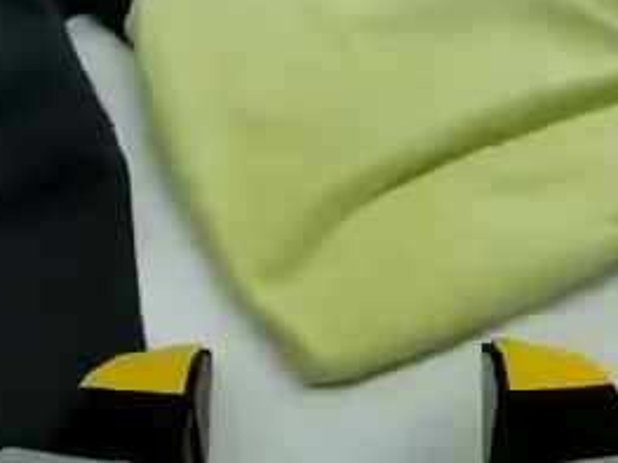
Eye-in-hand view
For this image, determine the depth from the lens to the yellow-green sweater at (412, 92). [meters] 0.19 metres
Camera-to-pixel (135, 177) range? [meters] 0.16 metres
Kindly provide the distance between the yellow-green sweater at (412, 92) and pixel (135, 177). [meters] 0.11 metres
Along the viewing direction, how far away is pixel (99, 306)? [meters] 0.14 metres
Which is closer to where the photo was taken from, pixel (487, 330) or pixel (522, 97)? pixel (487, 330)
